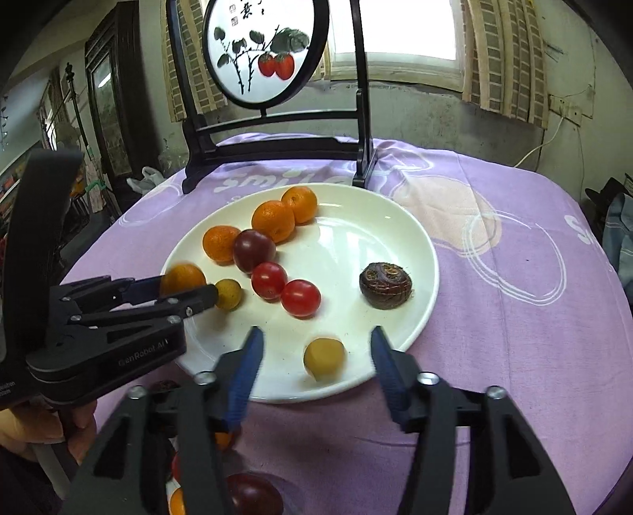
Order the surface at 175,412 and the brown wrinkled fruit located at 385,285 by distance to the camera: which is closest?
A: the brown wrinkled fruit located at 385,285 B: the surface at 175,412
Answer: B
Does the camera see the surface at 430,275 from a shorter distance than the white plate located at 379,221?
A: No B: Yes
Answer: B
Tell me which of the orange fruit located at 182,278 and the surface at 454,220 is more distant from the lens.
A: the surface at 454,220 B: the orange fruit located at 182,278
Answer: A
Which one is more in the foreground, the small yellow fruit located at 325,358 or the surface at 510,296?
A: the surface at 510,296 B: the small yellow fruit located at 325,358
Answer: B
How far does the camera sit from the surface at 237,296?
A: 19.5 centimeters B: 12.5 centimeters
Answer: A
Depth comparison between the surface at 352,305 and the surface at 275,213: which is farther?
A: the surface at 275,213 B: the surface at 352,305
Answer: A
